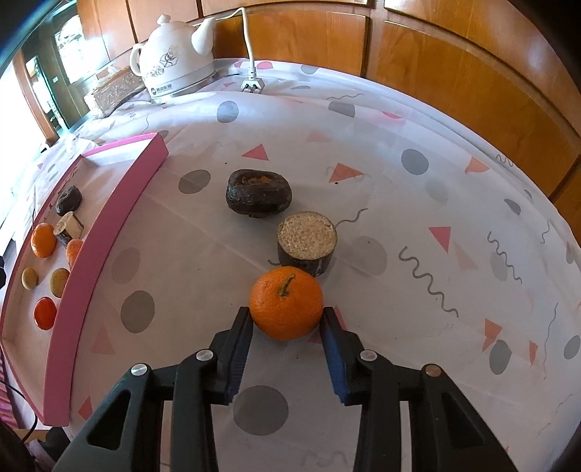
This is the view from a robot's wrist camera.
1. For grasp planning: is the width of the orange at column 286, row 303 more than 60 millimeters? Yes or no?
No
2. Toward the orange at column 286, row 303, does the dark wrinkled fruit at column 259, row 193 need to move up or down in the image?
down
